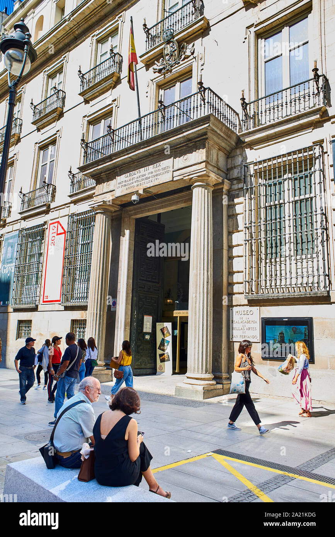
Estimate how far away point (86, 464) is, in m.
3.332
